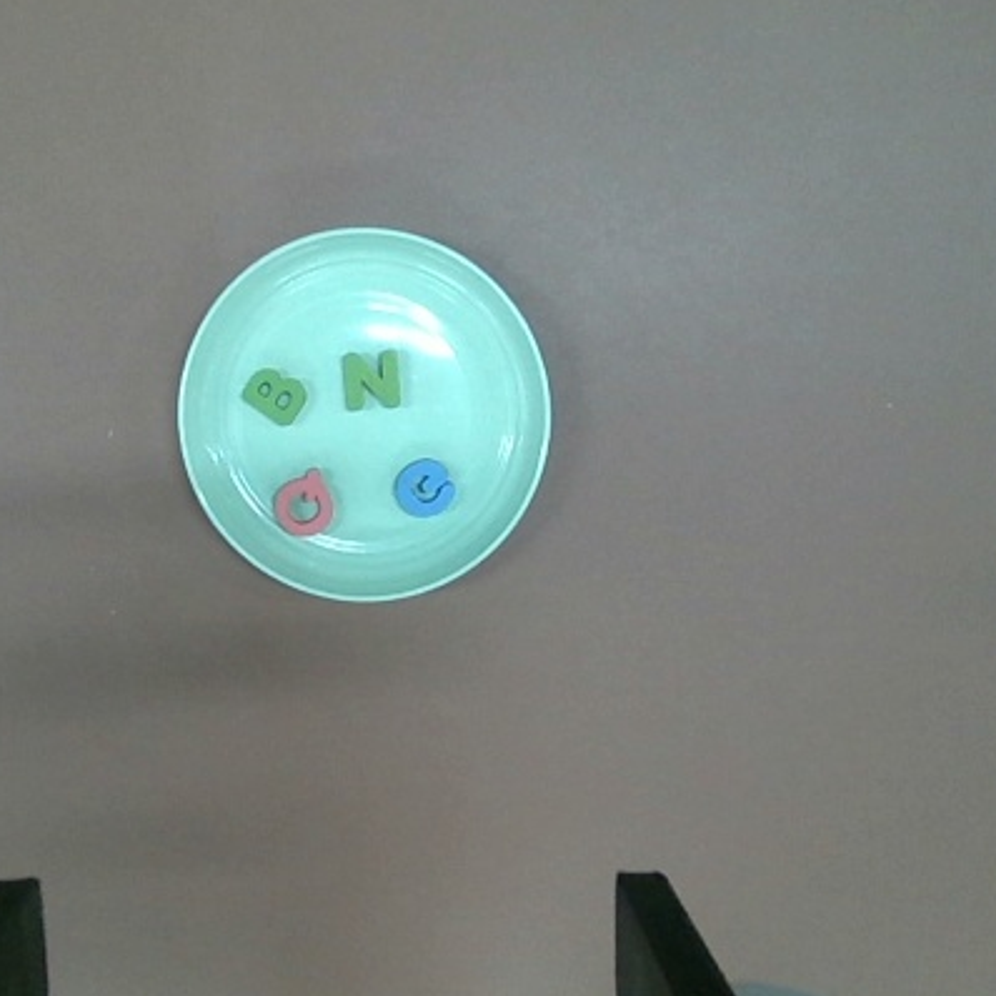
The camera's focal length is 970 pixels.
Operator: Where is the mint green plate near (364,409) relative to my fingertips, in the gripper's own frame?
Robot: 0.1 inches left, 3.5 inches up, 15.1 inches forward
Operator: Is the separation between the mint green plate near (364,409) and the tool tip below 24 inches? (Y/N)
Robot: Y
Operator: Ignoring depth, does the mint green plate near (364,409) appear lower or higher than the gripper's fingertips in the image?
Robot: higher
